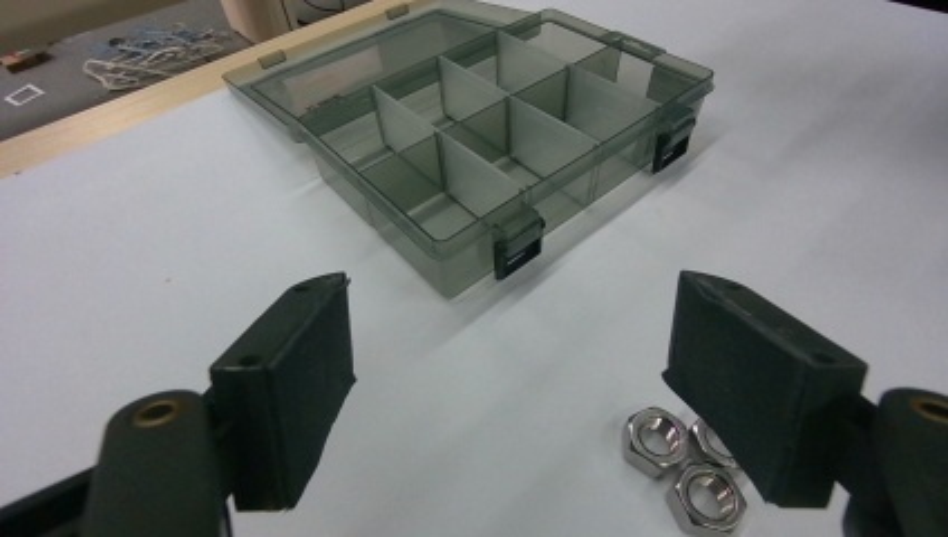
Would a gripper starting at the right edge of the image have more or less risk of hitting the hex nut at column 709, row 453 than one at the left edge?
[A] more [B] less

A

Would moving the latch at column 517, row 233 leftward in the camera view bring it horizontally closer to the steel nut at column 705, row 497?
[A] yes [B] no

B

Pushing it away from the image centre, which direction does the hex nut at column 709, row 453 go: right or left?
[A] right [B] left

A

Which way would a fan aimed from the latch at the steel nut at column 705, row 497 push the air, right or left as seen by the camera?
[A] left [B] right

B

If the items were listed from top to bottom as they appear in the image, would the hex nut at column 709, row 453 come after the latch?
[A] no [B] yes

B

If you cropped rows off the top of the photo one at a time, which of the latch or the steel nut at column 705, row 497 would disappear first?
[A] the latch [B] the steel nut

A

